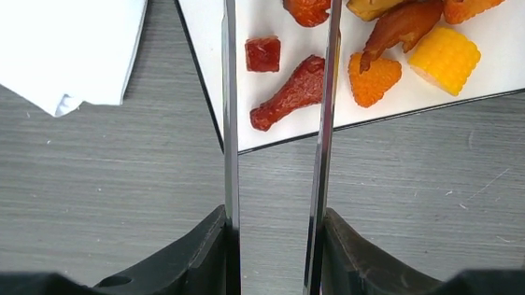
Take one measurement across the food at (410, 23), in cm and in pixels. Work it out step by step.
Actual size ≈ 5.7 cm
Edge pixels: (361, 53), (443, 4)
Size in pixels = √((443 - 361)² + (53 - 4)²) = 96 px
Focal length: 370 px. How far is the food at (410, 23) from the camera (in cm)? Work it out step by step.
Depth = focal length · actual size / size in pixels = 370 · 5.7 / 96 = 22.0 cm
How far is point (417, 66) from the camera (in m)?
0.218
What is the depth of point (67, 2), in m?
0.235
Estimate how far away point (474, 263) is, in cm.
31.2
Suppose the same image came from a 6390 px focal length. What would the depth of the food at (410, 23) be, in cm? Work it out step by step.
Depth = focal length · actual size / size in pixels = 6390 · 5.7 / 96 = 379.4 cm
